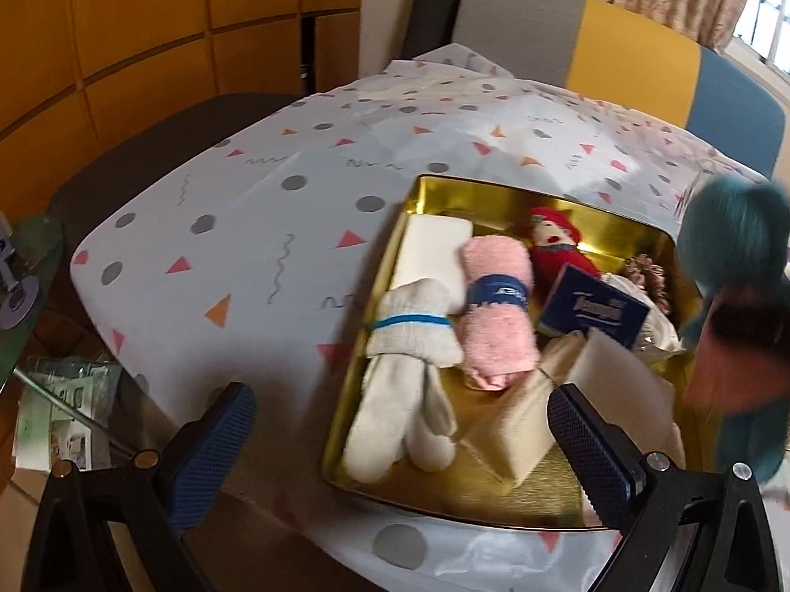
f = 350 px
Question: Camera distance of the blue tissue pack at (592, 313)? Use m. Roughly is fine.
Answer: 0.21

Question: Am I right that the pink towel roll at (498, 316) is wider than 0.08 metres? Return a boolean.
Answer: false

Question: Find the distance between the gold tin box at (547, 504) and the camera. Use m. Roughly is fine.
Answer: 0.17

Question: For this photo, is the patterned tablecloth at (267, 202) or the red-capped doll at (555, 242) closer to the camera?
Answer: red-capped doll

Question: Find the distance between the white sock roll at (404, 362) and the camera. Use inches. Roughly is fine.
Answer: 8

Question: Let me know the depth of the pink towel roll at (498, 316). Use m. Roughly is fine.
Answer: 0.22

